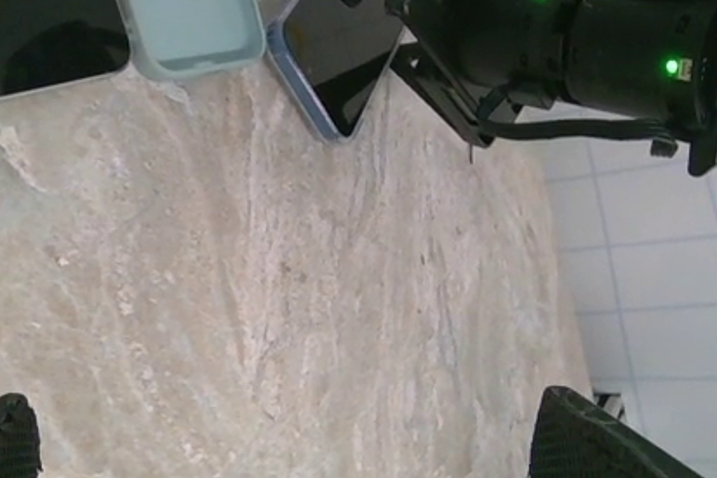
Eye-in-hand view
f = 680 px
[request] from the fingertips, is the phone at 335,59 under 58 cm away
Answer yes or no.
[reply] Yes.
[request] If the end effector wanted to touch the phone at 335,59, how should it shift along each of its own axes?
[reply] Right: 2.7 cm, down: 2.6 cm, forward: 26.8 cm.
